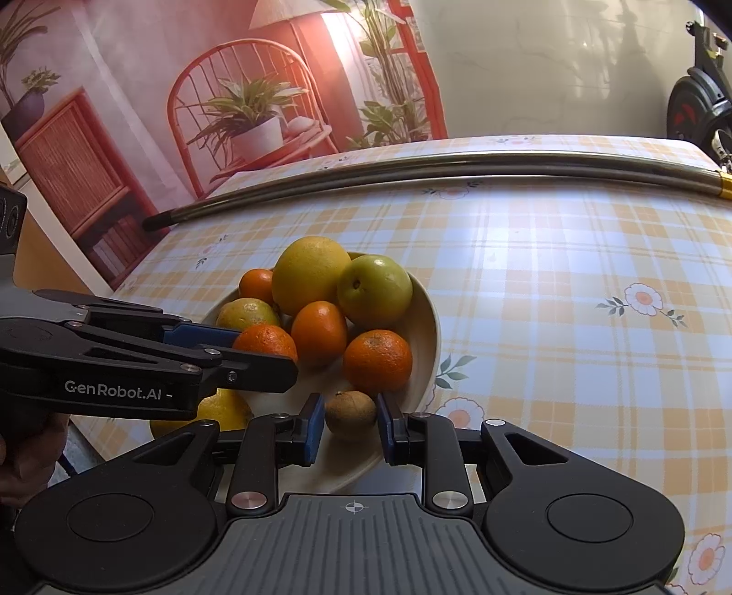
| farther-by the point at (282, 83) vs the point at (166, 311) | 363 millimetres |
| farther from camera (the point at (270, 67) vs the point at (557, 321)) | the point at (270, 67) |
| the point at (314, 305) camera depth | 213 millimetres |
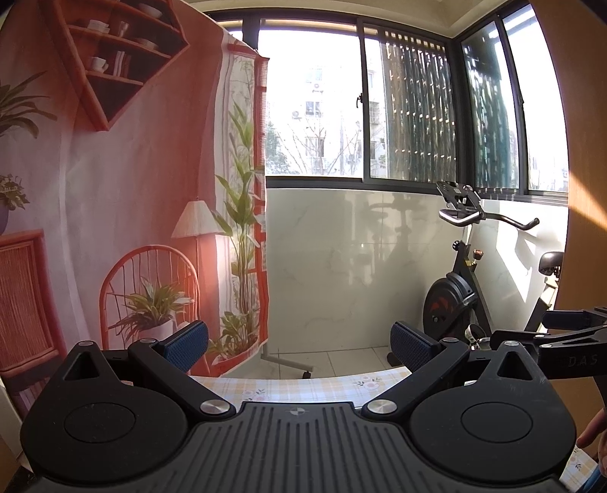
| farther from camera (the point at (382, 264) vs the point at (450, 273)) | the point at (382, 264) |
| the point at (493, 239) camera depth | 1303 millimetres |
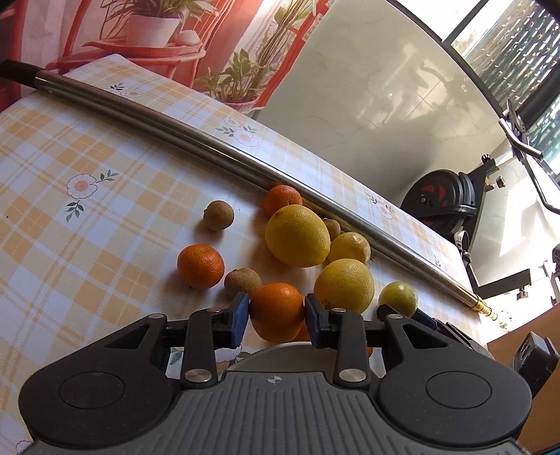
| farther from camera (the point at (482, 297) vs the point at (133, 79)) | the point at (482, 297) |
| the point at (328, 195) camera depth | 368 millimetres |
